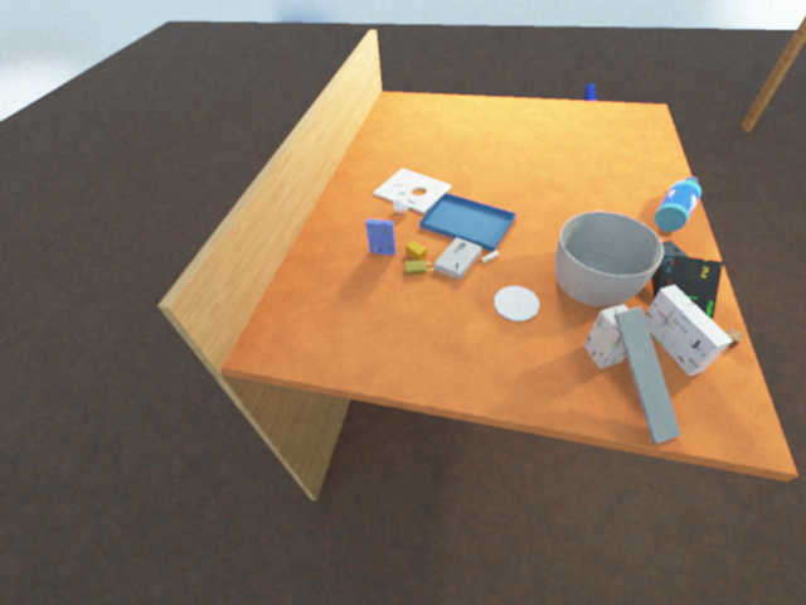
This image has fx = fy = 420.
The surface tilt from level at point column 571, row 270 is 88°.
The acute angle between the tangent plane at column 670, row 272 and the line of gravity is 53°.
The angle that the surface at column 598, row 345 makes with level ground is 90°.
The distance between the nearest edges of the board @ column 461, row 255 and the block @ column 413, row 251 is 36 millimetres.
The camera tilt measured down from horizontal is 50°.
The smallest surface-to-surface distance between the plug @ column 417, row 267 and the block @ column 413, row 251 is 9 millimetres.
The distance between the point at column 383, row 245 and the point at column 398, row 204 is 148 millimetres.
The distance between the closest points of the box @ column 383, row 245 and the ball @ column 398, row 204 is 129 millimetres.
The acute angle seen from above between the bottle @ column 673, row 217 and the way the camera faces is 41°.
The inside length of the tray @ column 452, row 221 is 195 millimetres.
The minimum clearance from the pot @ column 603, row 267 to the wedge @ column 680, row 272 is 21 millimetres.
